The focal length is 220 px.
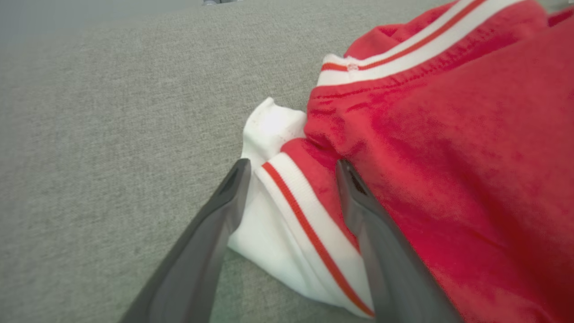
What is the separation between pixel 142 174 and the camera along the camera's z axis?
0.104 m

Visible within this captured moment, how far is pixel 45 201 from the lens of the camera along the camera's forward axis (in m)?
0.095

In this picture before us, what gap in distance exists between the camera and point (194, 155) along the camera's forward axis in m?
0.111

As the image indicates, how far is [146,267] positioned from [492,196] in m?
0.124

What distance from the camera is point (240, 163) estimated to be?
9.7cm

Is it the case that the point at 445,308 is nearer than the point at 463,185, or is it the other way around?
the point at 445,308

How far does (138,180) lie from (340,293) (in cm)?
10.0

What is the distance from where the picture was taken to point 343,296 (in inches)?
3.16

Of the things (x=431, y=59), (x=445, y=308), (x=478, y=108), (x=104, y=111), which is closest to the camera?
(x=445, y=308)

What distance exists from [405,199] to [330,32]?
15.3 cm

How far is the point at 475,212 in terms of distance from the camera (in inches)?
2.78

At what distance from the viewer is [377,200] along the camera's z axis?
80 millimetres

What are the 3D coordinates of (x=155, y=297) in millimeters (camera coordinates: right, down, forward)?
(-31, 32, 52)

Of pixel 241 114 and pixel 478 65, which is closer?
pixel 478 65

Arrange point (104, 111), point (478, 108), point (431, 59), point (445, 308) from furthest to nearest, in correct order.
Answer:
point (104, 111) → point (431, 59) → point (478, 108) → point (445, 308)

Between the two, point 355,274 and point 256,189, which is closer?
point 355,274

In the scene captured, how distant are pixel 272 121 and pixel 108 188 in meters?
0.084

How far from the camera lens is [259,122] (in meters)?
0.115

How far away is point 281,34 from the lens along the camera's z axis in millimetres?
172

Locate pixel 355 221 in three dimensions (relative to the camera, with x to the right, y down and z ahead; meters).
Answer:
(0.025, 0.022, 0.080)

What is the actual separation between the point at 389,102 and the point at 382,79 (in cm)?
1.3

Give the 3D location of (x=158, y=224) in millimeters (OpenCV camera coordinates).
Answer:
(-55, 27, 94)
